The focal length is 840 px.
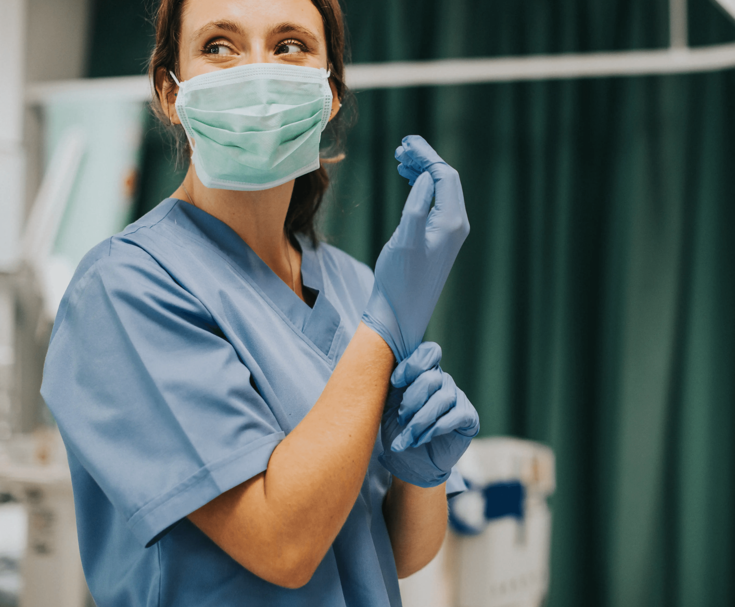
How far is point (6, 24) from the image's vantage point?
3338mm

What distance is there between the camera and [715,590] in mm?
2895

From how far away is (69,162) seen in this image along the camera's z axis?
3293 mm

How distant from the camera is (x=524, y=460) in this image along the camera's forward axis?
233 centimetres

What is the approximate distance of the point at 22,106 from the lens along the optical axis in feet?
11.3

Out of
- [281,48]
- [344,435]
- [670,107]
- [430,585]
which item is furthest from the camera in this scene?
[670,107]

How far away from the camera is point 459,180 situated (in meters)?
0.82

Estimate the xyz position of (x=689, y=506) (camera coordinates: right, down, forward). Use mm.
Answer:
(1110, 697, 2916)

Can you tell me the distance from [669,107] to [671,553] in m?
1.57

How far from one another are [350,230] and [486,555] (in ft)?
5.10

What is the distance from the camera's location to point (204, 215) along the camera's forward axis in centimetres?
85

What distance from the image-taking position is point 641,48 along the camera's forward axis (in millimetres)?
3054

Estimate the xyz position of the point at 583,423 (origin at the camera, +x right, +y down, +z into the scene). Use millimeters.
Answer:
(787, 437, 3077)

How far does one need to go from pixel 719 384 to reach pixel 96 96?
2.47 metres

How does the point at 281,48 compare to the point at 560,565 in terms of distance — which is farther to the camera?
the point at 560,565

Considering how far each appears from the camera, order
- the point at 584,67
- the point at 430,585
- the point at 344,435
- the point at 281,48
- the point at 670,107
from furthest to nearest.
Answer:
the point at 670,107 > the point at 584,67 > the point at 430,585 > the point at 281,48 > the point at 344,435

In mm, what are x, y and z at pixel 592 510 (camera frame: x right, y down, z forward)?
(812, 749, 3058)

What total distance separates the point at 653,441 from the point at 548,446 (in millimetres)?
363

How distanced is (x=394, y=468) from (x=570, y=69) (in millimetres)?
2009

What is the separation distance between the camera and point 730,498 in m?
2.90

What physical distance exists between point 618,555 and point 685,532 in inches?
9.5

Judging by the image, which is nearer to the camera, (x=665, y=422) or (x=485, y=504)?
(x=485, y=504)

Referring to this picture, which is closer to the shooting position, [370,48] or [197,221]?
[197,221]
